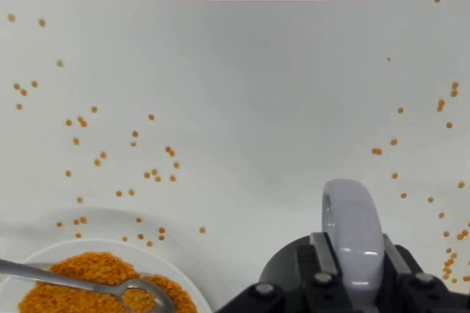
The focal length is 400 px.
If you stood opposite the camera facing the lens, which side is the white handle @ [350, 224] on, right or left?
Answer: left
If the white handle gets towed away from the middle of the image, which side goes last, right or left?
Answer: left
